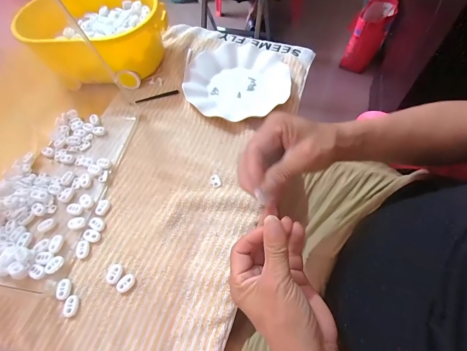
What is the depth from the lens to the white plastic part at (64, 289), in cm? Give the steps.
Edges: (66, 278), (60, 300)
True size parallel to the image plane ≈ 2.7 cm
Size in the image = √((66 − 60)² + (300 − 278)²) = 23 px
Focal length ≈ 270 px
Distance from the camera = focal length × true size ÷ size in the image = 270 × 2.7 ÷ 23 = 31.7 cm
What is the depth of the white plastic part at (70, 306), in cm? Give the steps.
Edges: (74, 294), (67, 318)
True size parallel to the image plane ≈ 2.9 cm
Size in the image = √((74 − 67)² + (318 − 294)²) = 25 px
Distance from the camera = focal length × true size ÷ size in the image = 270 × 2.9 ÷ 25 = 31.3 cm
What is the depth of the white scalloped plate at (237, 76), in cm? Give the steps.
Edges: (182, 83), (292, 83)
True size parallel to the image plane ≈ 19.8 cm
Size in the image = 292 − 182 = 110 px
Distance from the camera = focal length × true size ÷ size in the image = 270 × 19.8 ÷ 110 = 48.6 cm
